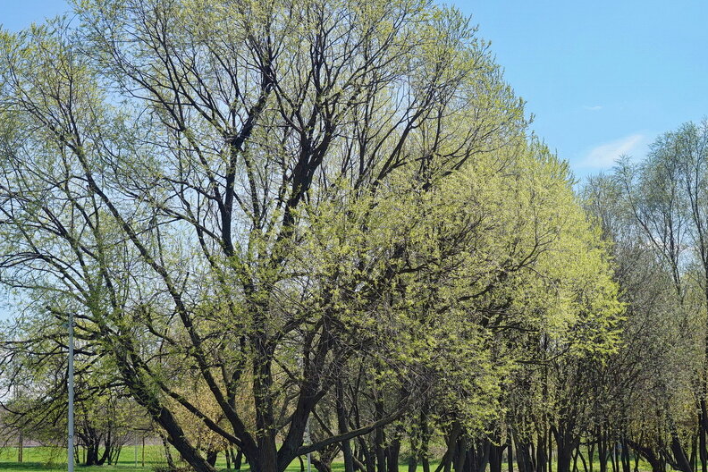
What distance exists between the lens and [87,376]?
22.2m

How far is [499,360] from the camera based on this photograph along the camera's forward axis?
22.6 meters

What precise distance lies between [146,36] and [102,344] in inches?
321

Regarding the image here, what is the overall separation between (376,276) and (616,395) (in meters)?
17.1

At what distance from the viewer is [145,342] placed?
821 inches

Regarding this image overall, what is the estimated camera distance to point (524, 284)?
23.1 meters

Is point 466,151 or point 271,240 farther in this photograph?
point 466,151

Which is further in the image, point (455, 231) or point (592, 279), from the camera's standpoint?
point (592, 279)

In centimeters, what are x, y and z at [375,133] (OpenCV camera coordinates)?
(62, -286, 2397)

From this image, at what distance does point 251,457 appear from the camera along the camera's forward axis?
22.4m

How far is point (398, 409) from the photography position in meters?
20.9

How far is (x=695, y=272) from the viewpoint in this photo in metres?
40.7

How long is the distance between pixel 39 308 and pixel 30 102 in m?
5.34

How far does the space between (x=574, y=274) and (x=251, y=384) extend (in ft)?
31.1

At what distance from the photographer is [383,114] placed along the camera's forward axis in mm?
24563

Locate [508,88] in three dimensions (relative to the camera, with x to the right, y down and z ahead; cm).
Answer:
(444, -425, 2453)

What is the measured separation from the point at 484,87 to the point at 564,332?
25.2 feet

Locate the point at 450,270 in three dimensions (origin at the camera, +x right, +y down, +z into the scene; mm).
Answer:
(2386, 854, 21136)

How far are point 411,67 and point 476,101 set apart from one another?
2.20 m

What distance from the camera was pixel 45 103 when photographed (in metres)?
22.4

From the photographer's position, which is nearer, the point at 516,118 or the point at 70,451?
the point at 70,451
